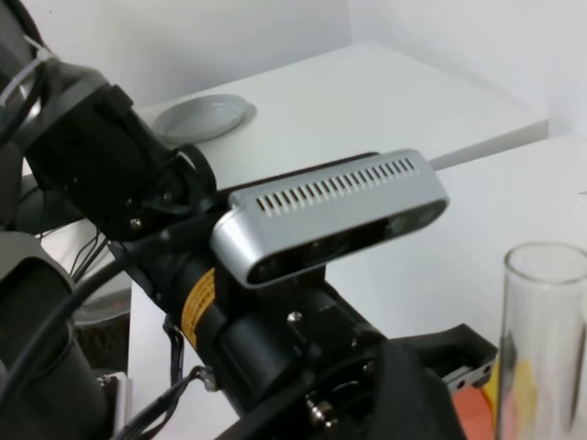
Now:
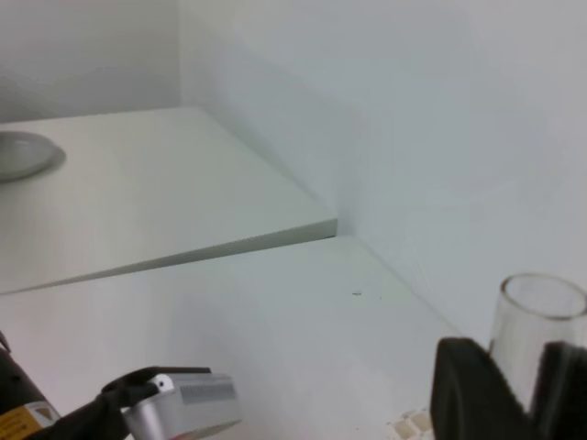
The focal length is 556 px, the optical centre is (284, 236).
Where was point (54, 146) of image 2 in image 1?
[245, 102]
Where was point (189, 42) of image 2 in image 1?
out of view
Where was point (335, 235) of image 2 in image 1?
[548, 135]
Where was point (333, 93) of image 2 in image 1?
out of view
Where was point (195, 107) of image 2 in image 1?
[370, 41]
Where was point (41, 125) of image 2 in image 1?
[231, 86]
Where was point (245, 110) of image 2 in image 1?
[425, 28]
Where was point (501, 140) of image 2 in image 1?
out of view
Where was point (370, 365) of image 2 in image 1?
out of view
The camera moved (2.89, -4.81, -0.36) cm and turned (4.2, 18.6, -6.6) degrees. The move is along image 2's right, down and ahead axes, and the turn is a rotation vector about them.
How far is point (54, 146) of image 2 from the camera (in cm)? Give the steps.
Match in image 1: (245, 102)
Lens distortion: small
With the camera's turn undone = (245, 102) rotated by (-4.2, -18.6, 6.6) degrees = (70, 122)
Shift in y = 122 - 146 = -24 px
Pixels from centre = 122 - 236 = -114 px
Depth = (focal length × move down - pixels from centre × move ahead) / shift = (556 × (-4.81) - (-114) × (-0.36)) / (-24) = (-2674.36 - 41.04) / (-24) = -2715.4 / (-24) = 113.1 cm
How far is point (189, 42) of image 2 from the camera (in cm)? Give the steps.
Match in image 1: out of view, so can't triangulate
Depth ≈ 143.8 cm
